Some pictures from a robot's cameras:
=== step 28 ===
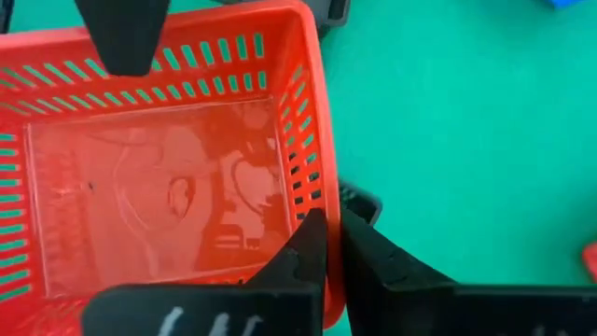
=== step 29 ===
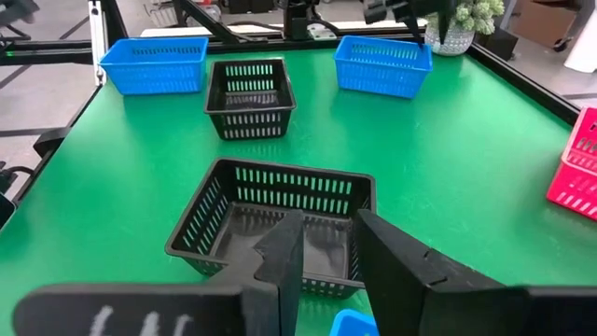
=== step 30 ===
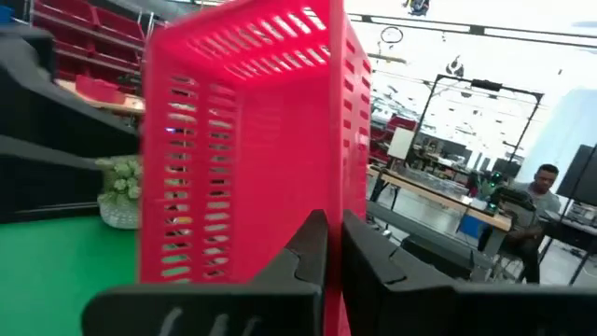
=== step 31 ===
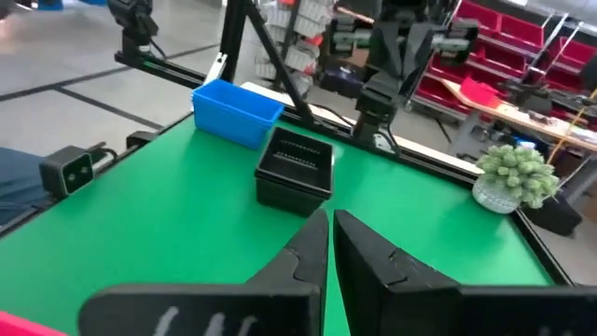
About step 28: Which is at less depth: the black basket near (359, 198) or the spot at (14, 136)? the spot at (14, 136)
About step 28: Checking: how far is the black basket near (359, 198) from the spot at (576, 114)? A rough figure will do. 0.23 m
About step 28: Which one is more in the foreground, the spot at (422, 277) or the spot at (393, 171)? the spot at (422, 277)
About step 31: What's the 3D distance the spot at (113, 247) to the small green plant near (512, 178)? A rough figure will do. 0.66 m
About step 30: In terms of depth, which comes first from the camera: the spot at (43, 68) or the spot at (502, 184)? the spot at (43, 68)
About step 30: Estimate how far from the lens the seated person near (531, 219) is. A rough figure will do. 1.93 m
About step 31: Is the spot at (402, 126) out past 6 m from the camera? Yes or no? no
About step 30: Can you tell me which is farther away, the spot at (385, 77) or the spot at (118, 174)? the spot at (385, 77)
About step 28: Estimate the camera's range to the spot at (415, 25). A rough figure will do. 0.28 m
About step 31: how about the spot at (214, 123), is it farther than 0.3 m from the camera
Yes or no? yes
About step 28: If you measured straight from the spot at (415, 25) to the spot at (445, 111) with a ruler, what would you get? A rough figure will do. 0.09 m
